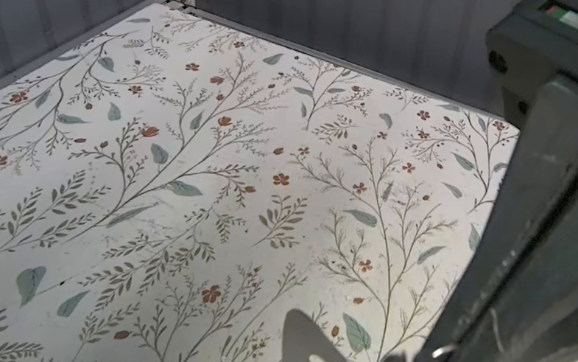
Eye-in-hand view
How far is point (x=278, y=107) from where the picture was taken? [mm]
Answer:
Estimated at 599 mm.
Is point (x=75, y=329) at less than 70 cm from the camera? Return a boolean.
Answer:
True
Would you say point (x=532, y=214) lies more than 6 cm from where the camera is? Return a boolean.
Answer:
True
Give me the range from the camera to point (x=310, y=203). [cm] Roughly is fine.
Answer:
Approximately 50 cm.
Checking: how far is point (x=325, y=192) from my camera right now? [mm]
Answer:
It's about 509 mm away.
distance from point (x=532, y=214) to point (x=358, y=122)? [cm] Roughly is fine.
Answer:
My estimate is 48 cm.
